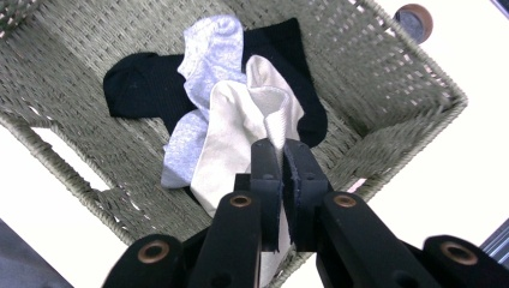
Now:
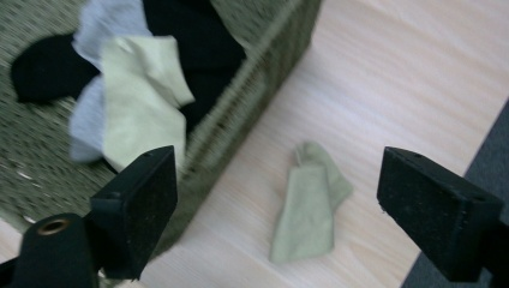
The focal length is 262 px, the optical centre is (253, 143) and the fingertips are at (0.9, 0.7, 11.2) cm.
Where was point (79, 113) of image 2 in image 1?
[176, 147]
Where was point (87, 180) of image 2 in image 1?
[172, 205]
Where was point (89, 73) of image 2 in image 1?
[184, 105]
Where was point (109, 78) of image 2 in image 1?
[214, 128]
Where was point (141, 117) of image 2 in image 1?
[231, 162]
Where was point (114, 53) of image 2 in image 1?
[221, 103]
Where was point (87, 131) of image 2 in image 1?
[179, 163]
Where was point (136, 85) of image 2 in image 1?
[234, 136]
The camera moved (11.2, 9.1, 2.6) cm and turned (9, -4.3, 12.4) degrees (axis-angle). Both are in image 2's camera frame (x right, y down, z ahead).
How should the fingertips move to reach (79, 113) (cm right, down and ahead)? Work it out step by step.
Same point in image 1: (176, 147)
Lens distortion: small
Without the rotation = (176, 147) rotated by (-9, 4.3, -12.4) degrees = (203, 202)
Parallax in x = 203 − 79 = 124 px
Pixels from centre = 203 − 253 = -50 px
Depth = (focal length × move right − pixels from centre × move ahead) / parallax = (262 × 11.2 − (-50) × 2.6) / 124 = (2934.4 − (-130)) / 124 = 3064.4 / 124 = 24.7 cm
Right of the camera ≈ -16.6 cm
Down from the camera ≈ -2.9 cm
Offset = (right, down, depth) − fingertips = (-16.6, -2.9, 24.7) − (0.9, 0.7, 11.2) = (-17.5, -3.6, 13.5) cm
If I closed now, would that point be between the fingertips? no
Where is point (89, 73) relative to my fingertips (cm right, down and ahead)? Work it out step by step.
Same point in image 1: (184, 105)
Lens distortion: small
Without the rotation = (184, 105) rotated by (-9, 4.3, -12.4) degrees = (203, 160)
Parallax in x = 203 − 89 = 114 px
Pixels from centre = 203 − 253 = -50 px
Depth = (focal length × move right − pixels from centre × move ahead) / parallax = (262 × 11.2 − (-50) × 2.6) / 114 = (2934.4 − (-130)) / 114 = 3064.4 / 114 = 26.9 cm
Right of the camera ≈ -17.1 cm
Down from the camera ≈ -7.2 cm
Offset = (right, down, depth) − fingertips = (-17.1, -7.2, 26.9) − (0.9, 0.7, 11.2) = (-18.0, -7.9, 15.7) cm
If I closed now, would that point be between the fingertips? no
